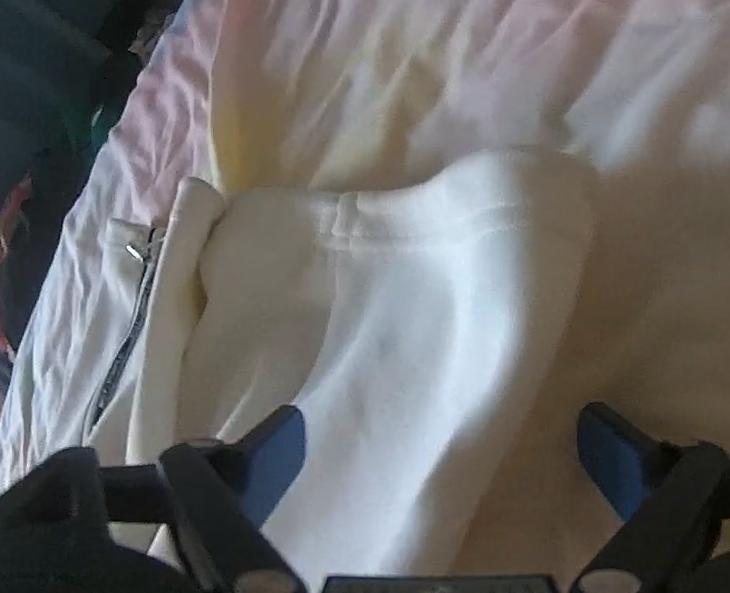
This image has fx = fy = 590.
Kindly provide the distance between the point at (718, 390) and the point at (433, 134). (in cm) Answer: 17.3 centimetres
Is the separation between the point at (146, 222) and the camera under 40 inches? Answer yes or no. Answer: yes
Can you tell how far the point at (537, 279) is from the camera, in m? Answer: 0.130 metres
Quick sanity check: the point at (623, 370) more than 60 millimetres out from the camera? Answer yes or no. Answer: yes
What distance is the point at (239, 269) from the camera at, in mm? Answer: 270 millimetres
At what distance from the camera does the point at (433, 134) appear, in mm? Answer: 259 millimetres
